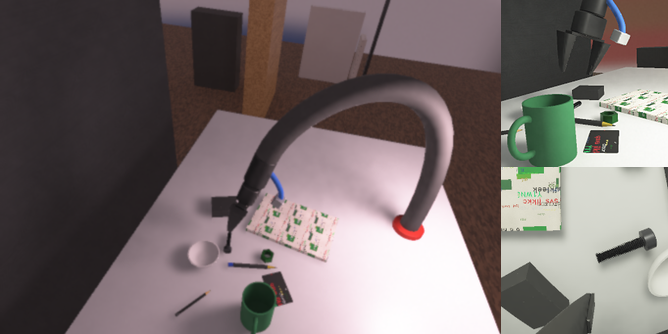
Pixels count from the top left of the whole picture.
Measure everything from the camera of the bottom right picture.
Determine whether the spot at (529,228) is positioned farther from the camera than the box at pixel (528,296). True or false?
false
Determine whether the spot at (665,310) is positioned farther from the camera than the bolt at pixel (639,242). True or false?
true
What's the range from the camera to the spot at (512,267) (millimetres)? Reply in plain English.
The spot at (512,267) lies at roughly 195 mm from the camera.
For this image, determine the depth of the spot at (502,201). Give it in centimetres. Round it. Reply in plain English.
The camera sees the spot at (502,201) at a depth of 14 cm.
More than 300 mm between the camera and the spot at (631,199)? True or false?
false
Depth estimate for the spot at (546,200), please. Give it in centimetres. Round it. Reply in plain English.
The camera is separated from the spot at (546,200) by 14 cm.
